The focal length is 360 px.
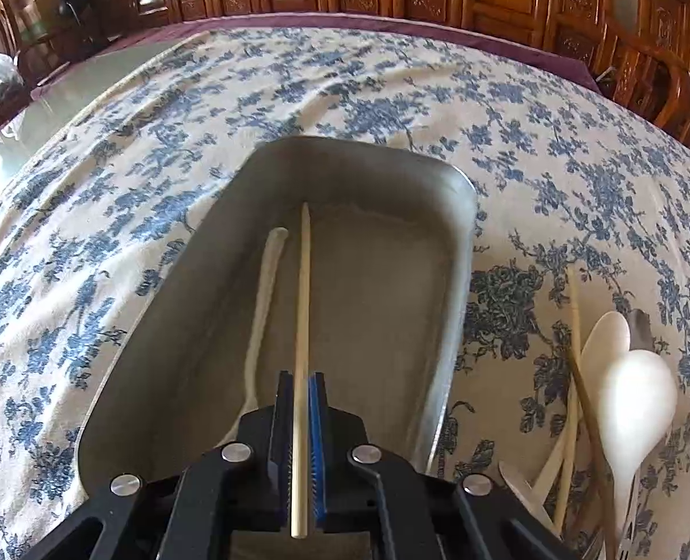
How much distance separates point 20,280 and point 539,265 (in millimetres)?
401

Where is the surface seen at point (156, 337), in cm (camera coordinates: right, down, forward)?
(-8.1, 2.5, 13.7)

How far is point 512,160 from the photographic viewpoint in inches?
10.66

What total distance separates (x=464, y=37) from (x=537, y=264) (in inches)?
36.15

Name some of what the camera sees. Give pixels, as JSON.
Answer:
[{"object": "metal tray", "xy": [461, 232]}, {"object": "single wooden chopstick", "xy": [304, 290]}]

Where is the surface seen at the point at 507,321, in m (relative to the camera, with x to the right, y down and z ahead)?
(0.093, 0.022, 0.187)

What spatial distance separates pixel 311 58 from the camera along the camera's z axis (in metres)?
0.399

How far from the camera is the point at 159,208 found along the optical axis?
243 millimetres

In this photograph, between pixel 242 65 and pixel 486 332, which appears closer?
pixel 486 332

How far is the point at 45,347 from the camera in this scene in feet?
0.571

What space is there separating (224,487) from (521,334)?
0.571 feet

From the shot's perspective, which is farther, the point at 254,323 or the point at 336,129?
the point at 336,129

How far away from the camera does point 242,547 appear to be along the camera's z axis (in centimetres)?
12.0

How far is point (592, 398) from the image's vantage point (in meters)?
0.152

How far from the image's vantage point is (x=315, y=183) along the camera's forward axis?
0.702 ft

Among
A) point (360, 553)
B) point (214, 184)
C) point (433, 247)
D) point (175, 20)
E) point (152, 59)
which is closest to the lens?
point (360, 553)

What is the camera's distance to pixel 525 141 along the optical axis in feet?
0.956

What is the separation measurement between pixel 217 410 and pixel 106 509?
4.44 inches
